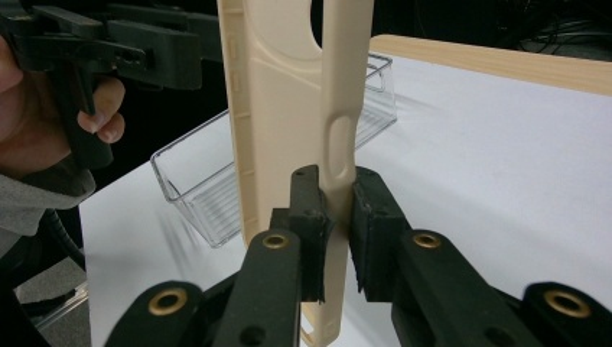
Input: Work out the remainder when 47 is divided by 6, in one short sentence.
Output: The remainder is 5.
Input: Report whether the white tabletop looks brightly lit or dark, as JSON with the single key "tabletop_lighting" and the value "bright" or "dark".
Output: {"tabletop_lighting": "bright"}
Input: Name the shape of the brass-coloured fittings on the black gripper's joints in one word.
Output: Round
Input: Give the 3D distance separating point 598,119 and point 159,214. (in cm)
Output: 45.4 cm
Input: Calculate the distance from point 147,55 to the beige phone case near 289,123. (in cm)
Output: 7.8 cm
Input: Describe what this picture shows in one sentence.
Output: A black gripper holds a beige phone case upright over a white table with a clear plastic tray behind it, while a hand holds another black device on the left.
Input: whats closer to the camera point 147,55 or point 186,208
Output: point 147,55
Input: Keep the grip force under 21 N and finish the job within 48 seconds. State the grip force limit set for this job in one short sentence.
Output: The grip force must stay under 21 N.
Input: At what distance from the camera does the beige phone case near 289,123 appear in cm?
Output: 10.1 cm
